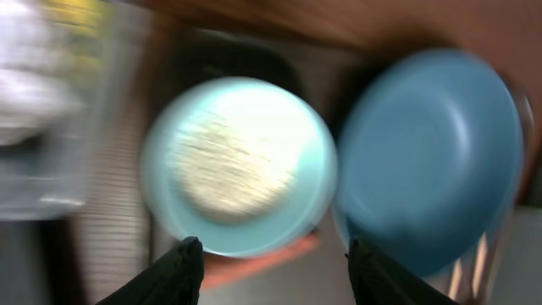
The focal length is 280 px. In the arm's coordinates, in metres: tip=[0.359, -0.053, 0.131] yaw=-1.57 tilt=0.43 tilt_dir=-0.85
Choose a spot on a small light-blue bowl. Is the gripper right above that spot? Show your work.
Small light-blue bowl: pixel (251, 238)
Where the gripper would land: (219, 170)
Gap right in the picture: about 0.019 m
Gap up in the picture: about -0.050 m
Picture right, in the arm's axes = (cos(yaw), sin(yaw)) = (cos(-1.57), sin(-1.57)) = (0.001, -1.000)
Picture up, in the arm's axes = (-sin(yaw), cos(yaw)) = (1.000, 0.001)
Move = gap right * picture right + gap up * picture up = 0.019 * (0.001, -1.000) + (-0.050) * (1.000, 0.001) = (-0.050, -0.019) m
Target = tip + move = (0.359, -0.053) + (-0.050, -0.019) = (0.309, -0.072) m
Length of the move = sqrt((-0.050)^2 + (-0.019)^2) = 0.053 m
Lined up (within 0.02 m)? 0.053 >= 0.02, so no
